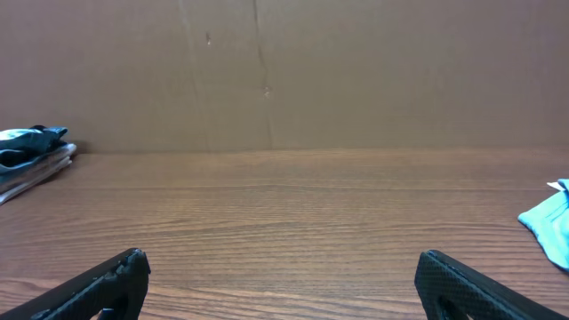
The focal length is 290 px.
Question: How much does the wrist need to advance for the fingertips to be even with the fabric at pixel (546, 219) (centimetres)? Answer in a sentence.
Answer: The forward offset of the fabric at pixel (546, 219) from the gripper's fingertips along the tool axis is 23.0 centimetres.

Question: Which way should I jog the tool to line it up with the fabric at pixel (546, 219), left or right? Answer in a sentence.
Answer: Measured against the claw, the fabric at pixel (546, 219) lies right.

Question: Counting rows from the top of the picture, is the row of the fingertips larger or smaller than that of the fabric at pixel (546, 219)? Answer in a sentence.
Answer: The row number is larger for the fingertips.

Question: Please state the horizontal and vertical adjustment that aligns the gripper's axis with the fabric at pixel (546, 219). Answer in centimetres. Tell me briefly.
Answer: Shift 33.6 centimetres to the right and 15.0 centimetres down.

